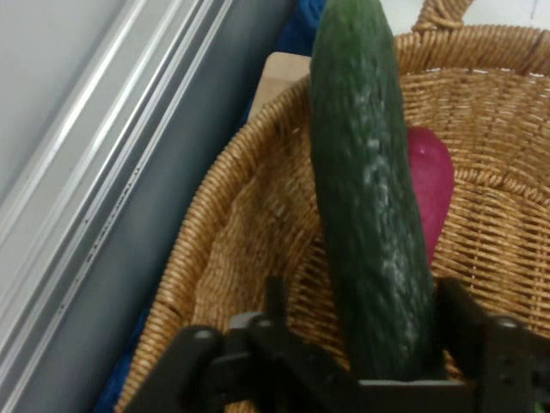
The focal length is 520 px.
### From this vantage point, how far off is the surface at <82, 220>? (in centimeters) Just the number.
40.2

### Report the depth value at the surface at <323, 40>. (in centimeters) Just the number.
21.3

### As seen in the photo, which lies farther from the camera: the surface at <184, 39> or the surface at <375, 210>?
surface at <184, 39>

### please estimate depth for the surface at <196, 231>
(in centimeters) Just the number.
22.5

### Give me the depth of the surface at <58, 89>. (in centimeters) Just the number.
40.7

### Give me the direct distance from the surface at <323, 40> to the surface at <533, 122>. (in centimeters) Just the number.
13.1

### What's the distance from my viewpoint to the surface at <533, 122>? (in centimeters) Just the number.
27.3

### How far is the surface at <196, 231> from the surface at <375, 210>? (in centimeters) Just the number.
8.1

